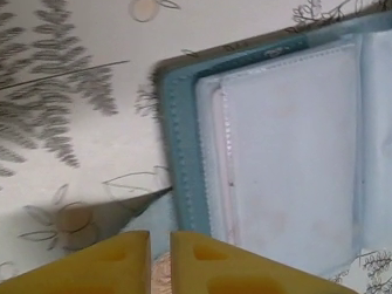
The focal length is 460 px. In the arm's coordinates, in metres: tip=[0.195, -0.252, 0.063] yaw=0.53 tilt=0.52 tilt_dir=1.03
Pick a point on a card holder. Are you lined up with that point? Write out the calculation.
Card holder: pixel (348, 130)
Going straight down, the gripper lands at: (85, 167)
Error right in the image ≈ 0.097 m
Error up in the image ≈ 0.000 m
Image right, in the arm's axes = (cos(yaw), sin(yaw)) = (cos(0.53), sin(0.53)) = (0.863, 0.506)
Image up, in the arm's axes = (-sin(yaw), cos(yaw)) = (-0.506, 0.863)
Move = error right · image right + error up · image up = 0.097 · (0.863, 0.506) + 0.000 · (-0.506, 0.863) = (0.084, 0.049) m
New position = tip + move = (0.195, -0.252) + (0.084, 0.049) = (0.279, -0.203) m
Distance to move = √(0.084² + 0.049²) = 0.097 m
Lined up (within 0.02 m)? 0.097 ≥ 0.02, so no
